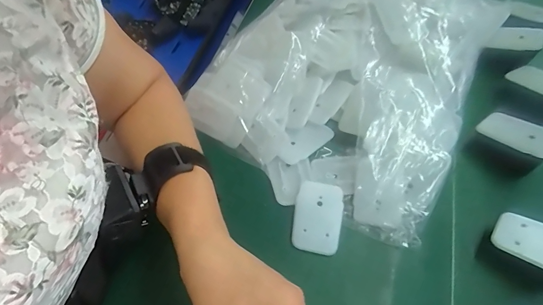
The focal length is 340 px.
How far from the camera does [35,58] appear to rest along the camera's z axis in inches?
6.87

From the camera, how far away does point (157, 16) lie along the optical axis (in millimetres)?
741

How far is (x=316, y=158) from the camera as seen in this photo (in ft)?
1.228

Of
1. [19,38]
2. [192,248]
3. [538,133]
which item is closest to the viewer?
[19,38]

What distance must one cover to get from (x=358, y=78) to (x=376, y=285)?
21.5 cm

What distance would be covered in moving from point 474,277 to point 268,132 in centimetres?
23.3

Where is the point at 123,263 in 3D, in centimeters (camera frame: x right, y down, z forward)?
(-12.7, 9.4, 28.0)

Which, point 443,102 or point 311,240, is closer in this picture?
point 311,240

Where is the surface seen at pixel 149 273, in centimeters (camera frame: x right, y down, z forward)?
(-10.3, 10.2, 28.0)

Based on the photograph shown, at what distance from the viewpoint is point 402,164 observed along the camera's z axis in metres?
0.338

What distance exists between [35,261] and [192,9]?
26.19 inches

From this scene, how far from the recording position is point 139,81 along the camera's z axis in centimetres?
30.4

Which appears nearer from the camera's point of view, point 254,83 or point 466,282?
point 466,282

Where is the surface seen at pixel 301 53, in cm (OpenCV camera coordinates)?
(3.1, -10.8, 37.1)

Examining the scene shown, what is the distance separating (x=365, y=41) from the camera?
395 mm

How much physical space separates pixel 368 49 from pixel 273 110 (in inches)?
5.05

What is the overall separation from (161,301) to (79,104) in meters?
0.178

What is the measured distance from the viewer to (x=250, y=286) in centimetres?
20.2

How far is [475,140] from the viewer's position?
381mm

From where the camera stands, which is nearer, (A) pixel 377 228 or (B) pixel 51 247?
(B) pixel 51 247

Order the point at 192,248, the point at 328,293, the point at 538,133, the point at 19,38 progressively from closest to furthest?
the point at 19,38, the point at 192,248, the point at 328,293, the point at 538,133

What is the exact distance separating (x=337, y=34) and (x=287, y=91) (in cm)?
9.9

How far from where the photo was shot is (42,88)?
180 mm
